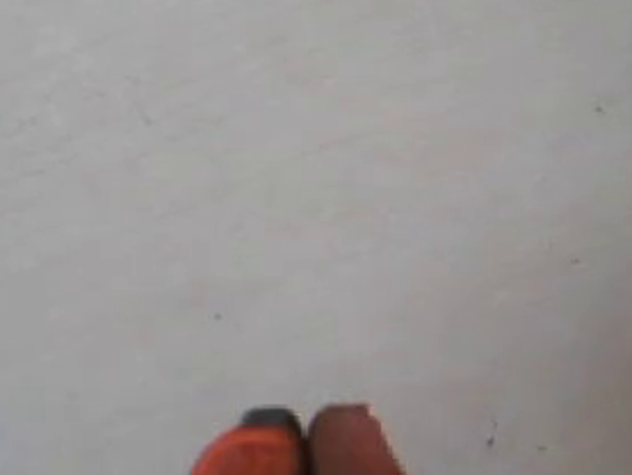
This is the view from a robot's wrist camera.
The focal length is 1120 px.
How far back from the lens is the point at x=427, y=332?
9.0 inches
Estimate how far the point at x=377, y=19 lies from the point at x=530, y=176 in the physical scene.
1.9 inches
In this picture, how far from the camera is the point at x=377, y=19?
9.6 inches
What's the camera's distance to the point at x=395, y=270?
9.1 inches
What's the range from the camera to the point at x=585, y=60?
9.8 inches
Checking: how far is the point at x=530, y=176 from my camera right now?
9.5 inches
